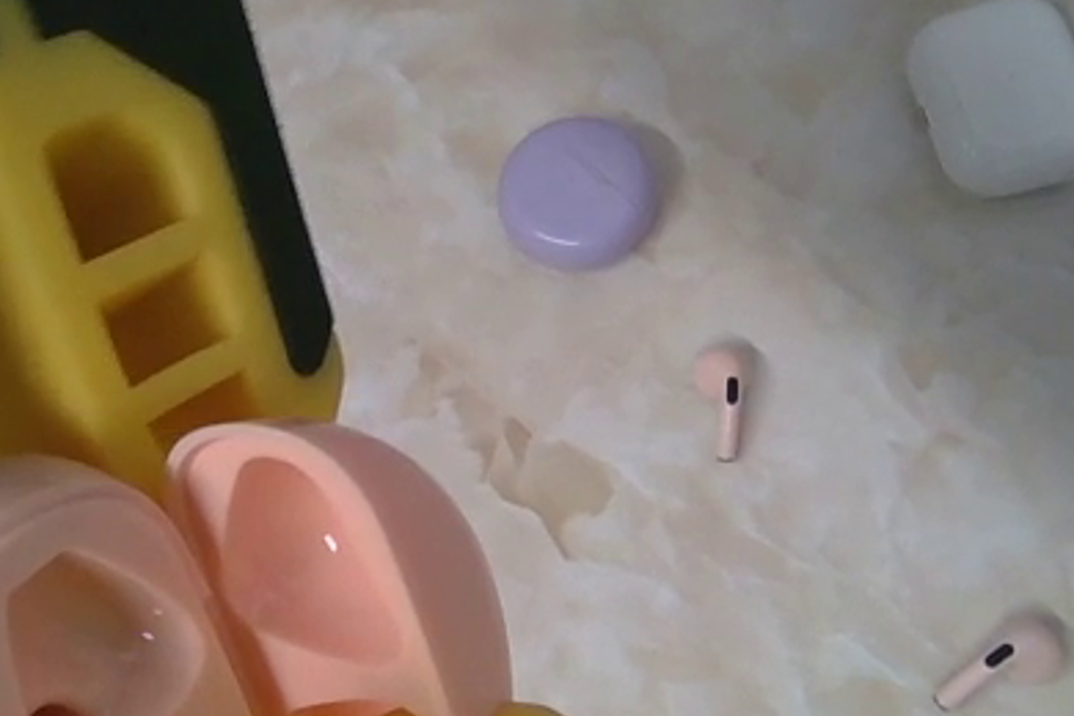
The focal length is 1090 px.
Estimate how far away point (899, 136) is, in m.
0.330
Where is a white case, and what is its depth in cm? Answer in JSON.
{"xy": [1006, 95], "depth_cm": 30.5}
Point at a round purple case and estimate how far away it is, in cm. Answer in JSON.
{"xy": [579, 191], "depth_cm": 32.8}
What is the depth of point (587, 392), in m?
0.328
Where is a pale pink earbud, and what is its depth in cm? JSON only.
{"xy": [728, 397], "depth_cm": 30.5}
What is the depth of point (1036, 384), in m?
0.297
